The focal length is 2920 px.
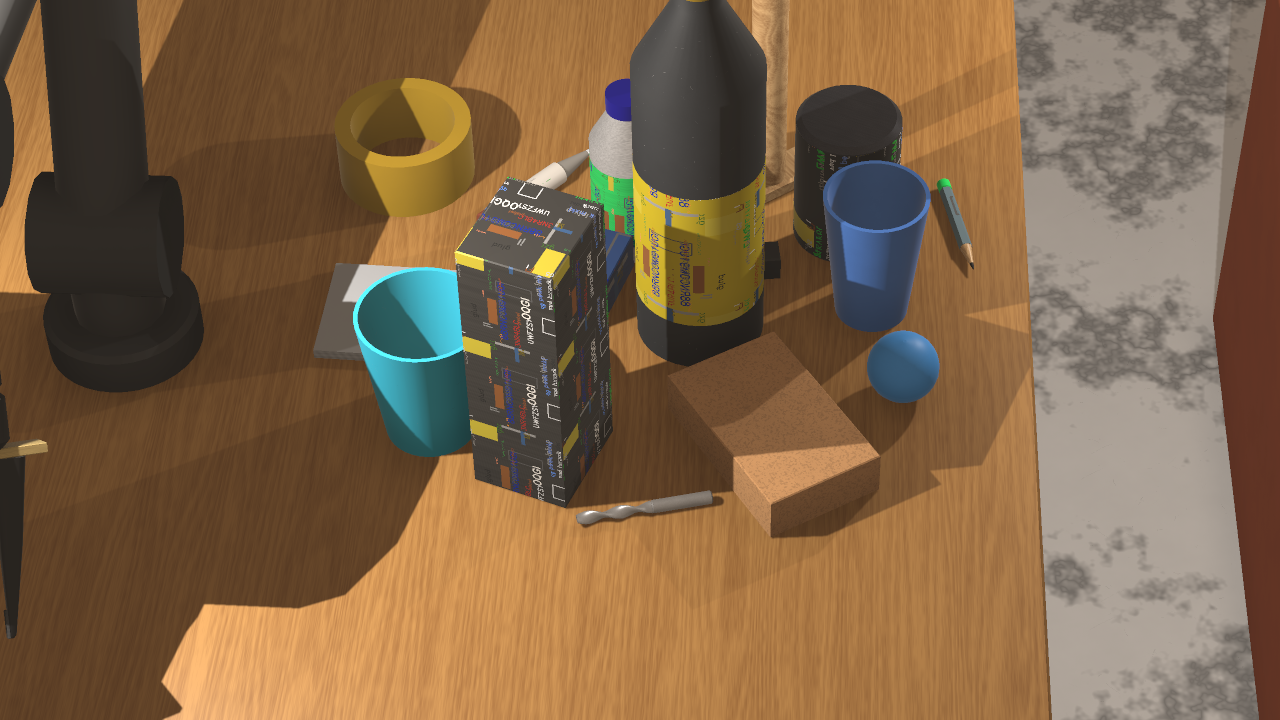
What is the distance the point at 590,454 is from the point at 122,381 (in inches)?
12.89

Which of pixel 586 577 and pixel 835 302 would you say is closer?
pixel 586 577

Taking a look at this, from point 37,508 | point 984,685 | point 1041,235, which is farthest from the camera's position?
point 1041,235

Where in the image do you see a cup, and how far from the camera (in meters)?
(874,241), 1.950 meters

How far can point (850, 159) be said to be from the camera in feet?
6.554

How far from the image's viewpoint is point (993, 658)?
71.68 inches

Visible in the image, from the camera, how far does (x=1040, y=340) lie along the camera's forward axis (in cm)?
290.1

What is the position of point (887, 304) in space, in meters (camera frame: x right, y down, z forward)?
(0.170, -0.038, 2.003)

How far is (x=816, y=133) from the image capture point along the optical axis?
2005 millimetres

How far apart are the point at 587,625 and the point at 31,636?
1.156 feet

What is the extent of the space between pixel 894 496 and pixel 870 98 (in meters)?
0.294

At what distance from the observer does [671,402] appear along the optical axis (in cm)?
196.6

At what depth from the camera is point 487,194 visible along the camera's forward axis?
213.2 cm

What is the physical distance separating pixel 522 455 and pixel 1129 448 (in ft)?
3.455

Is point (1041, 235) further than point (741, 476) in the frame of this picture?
Yes

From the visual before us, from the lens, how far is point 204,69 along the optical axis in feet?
7.345

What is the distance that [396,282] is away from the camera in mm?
1928

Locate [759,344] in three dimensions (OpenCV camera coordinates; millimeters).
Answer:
(81, -10, 1971)
